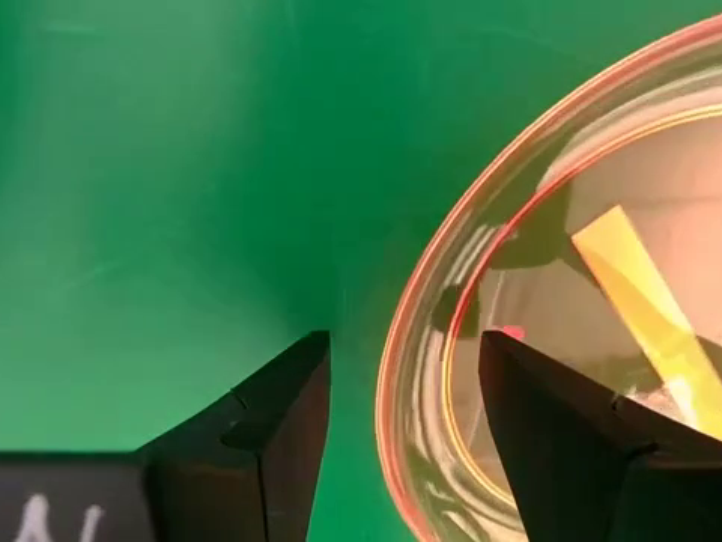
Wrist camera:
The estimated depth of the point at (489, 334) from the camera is 10.2 centimetres.
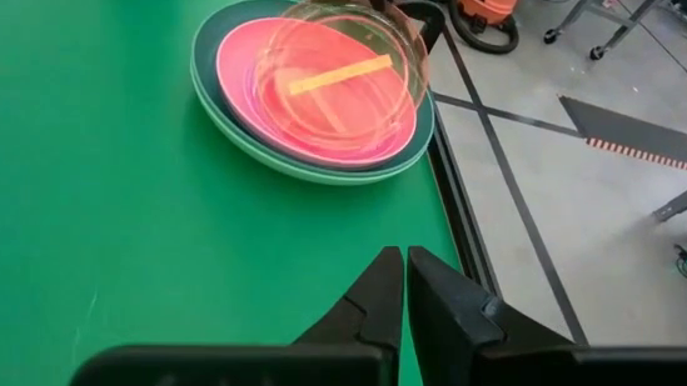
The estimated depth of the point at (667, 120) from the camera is 320.4 centimetres.
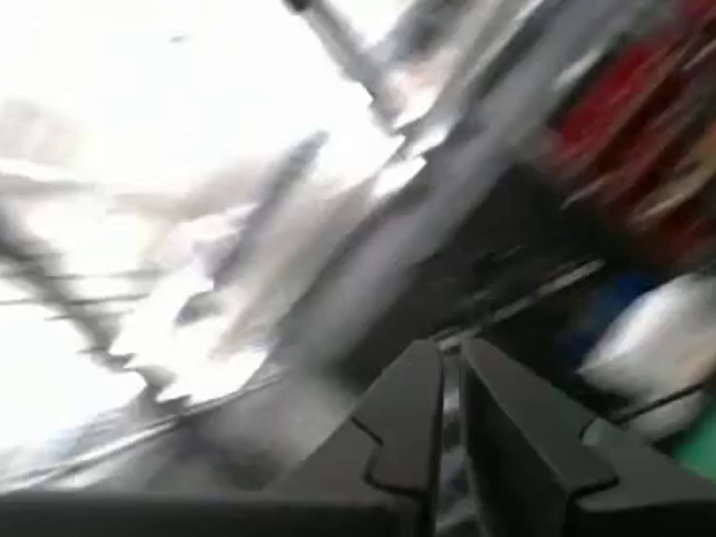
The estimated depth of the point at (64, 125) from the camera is 347.7 centimetres.
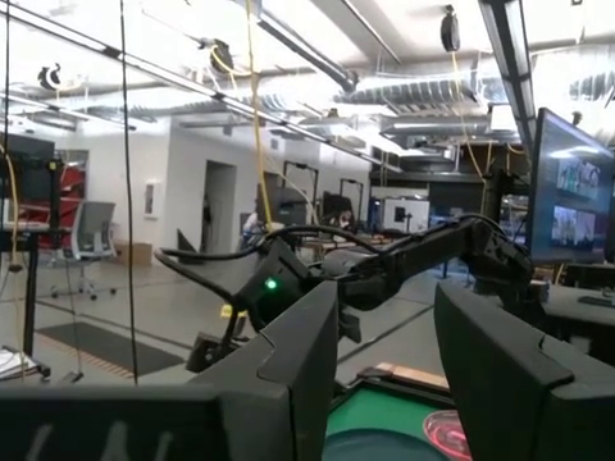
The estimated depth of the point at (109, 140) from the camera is 623.4 centimetres.
